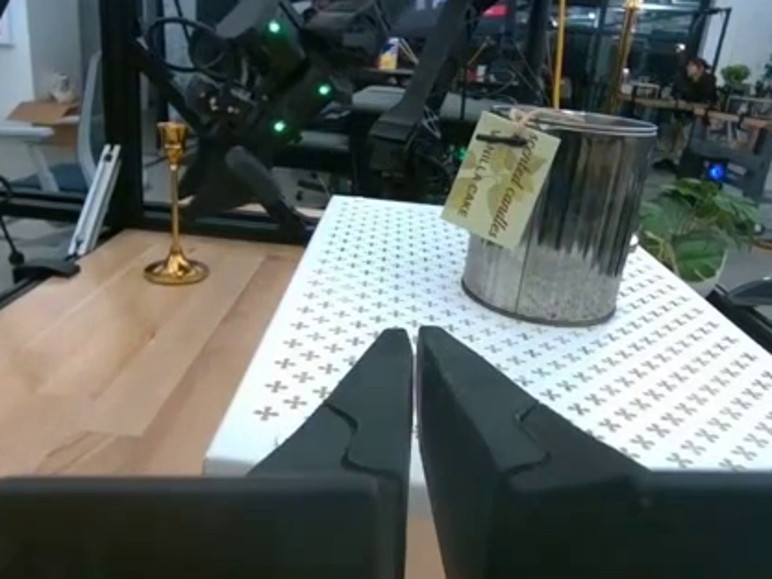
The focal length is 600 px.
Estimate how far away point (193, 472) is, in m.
0.364
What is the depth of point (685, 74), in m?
4.487
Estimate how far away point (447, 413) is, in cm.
8.0
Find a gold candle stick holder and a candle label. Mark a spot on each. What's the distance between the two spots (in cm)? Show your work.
Gold candle stick holder: at (174, 271), depth ≈ 64.4 cm
Candle label: at (493, 198), depth ≈ 25.6 cm
Gap across the image ≈ 26.0 cm
Depth gap = 64.4 - 25.6 = 38.8 cm
Distance = √(gap across the image² + depth gap²) = √(26.0² + 38.8²) = 46.7 cm
